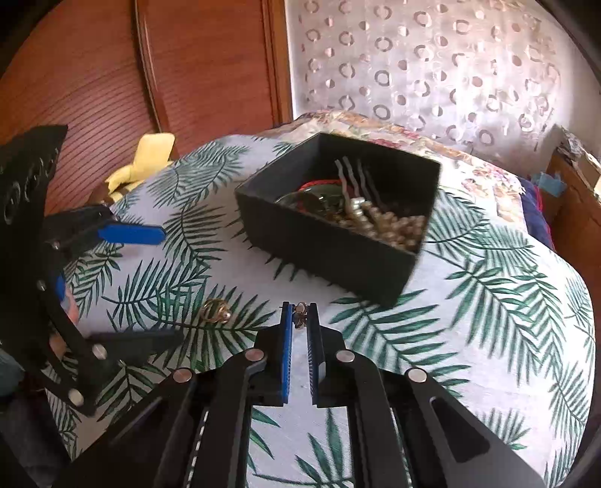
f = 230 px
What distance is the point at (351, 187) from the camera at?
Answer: Around 195 mm.
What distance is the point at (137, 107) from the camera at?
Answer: Around 565 mm.
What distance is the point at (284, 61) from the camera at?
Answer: Around 1588 mm.
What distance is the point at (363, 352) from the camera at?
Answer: Around 128 mm.
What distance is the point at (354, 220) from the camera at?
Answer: Around 166 mm.
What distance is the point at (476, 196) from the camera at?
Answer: Around 697 mm.
